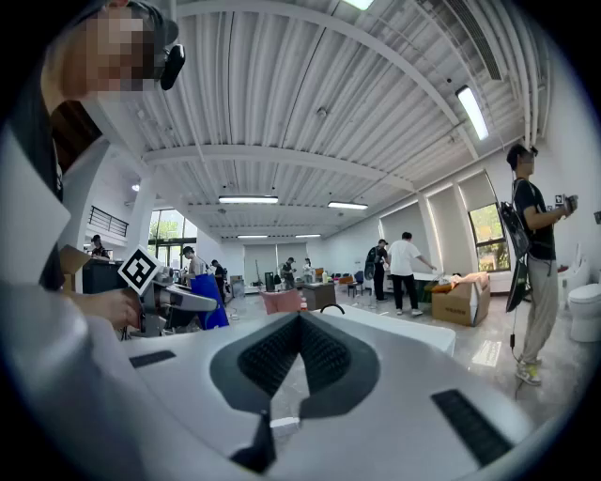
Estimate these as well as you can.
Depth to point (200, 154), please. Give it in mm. Approx. 1462 mm.
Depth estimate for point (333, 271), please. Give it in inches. Approx. 229.8 in.
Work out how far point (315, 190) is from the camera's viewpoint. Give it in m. Approx. 3.271 m.
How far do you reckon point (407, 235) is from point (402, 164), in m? Approx. 1.360 m.
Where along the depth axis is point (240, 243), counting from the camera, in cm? Approx. 567.3 cm.
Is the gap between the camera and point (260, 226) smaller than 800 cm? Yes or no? Yes.
